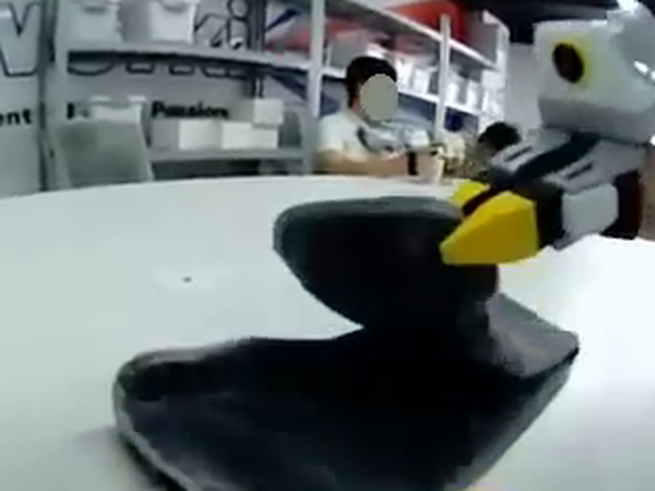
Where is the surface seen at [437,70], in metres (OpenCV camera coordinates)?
(1.107, -1.659, 3.942)

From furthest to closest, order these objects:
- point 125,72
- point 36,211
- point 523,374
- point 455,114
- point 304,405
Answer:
point 455,114, point 125,72, point 36,211, point 523,374, point 304,405

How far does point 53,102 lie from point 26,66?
273mm

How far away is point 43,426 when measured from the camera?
0.215 m

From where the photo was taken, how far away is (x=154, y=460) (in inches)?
7.72

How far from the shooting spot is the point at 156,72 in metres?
2.475

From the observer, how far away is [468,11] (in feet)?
15.918

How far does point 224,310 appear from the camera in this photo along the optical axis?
1.336 feet

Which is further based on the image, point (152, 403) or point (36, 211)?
point (36, 211)

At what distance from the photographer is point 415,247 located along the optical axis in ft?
0.712

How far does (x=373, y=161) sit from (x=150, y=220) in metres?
1.103

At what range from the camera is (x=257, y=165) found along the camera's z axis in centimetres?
297.0

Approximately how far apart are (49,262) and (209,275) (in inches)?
7.97

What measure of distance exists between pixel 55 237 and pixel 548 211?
1.979 ft

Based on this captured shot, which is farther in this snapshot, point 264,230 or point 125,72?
point 125,72

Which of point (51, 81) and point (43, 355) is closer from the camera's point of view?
point (43, 355)

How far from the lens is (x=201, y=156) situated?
221.6 centimetres

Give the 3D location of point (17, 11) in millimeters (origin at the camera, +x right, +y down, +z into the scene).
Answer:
(-1555, -1359, 1735)

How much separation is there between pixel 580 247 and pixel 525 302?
57.3 centimetres

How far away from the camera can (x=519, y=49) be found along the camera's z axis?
5.349 m

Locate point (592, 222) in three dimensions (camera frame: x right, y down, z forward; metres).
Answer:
(0.137, -0.016, 0.198)

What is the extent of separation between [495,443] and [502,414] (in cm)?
3.2

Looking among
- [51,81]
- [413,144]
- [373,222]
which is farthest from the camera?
[51,81]
